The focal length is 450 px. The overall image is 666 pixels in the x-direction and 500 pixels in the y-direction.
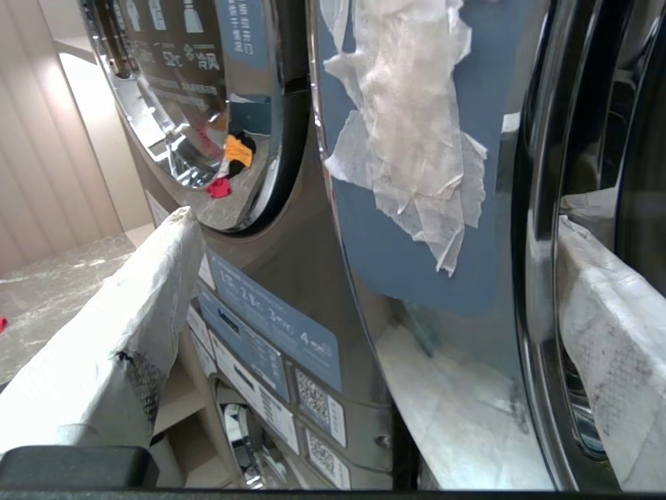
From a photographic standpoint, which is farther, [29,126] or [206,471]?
[206,471]

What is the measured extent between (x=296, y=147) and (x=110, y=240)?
1248mm

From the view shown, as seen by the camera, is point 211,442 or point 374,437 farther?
point 211,442

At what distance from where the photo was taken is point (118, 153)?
4.511 ft

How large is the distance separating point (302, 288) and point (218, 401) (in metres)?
0.779

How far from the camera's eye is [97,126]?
51.78 inches

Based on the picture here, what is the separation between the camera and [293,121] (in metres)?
0.371

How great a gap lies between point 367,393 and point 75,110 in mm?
1241

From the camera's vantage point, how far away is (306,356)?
548 mm

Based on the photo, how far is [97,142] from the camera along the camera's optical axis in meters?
1.334

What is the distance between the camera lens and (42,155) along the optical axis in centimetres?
127.9

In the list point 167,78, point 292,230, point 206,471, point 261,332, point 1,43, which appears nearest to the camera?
point 292,230

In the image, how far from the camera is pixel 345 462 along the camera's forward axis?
603mm

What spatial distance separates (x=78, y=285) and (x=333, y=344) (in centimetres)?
102.7

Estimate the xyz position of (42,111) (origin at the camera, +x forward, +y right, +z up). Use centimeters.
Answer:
(124.4, -80.3, 38.3)

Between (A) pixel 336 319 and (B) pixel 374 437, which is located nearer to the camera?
(A) pixel 336 319

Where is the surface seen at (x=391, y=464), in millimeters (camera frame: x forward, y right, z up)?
(557, 71, -263)

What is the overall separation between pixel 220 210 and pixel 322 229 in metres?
0.190

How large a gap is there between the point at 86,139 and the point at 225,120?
107.1cm

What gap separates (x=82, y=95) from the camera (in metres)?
1.266

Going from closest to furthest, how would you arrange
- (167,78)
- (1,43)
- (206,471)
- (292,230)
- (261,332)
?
(292,230) < (167,78) < (261,332) < (1,43) < (206,471)

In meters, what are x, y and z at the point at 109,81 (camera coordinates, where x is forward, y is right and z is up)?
(0.678, -0.336, 0.253)

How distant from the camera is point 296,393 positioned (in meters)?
0.639
